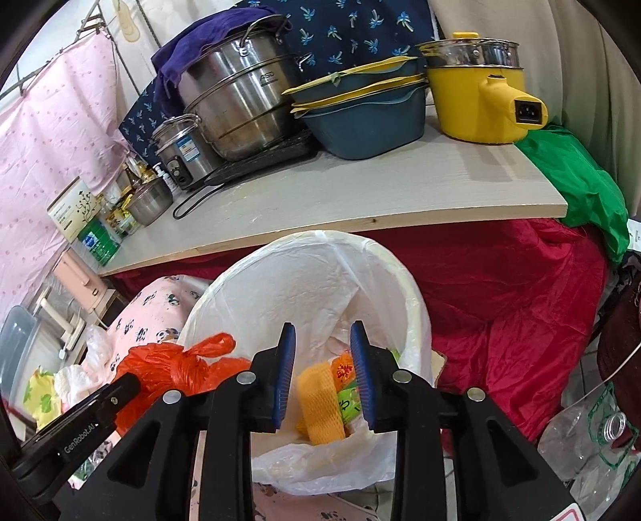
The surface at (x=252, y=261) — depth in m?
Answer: It's about 0.295 m away.
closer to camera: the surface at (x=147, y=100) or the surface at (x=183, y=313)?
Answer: Closer: the surface at (x=183, y=313)
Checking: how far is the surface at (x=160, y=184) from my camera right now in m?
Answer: Somewhere near 0.705 m.
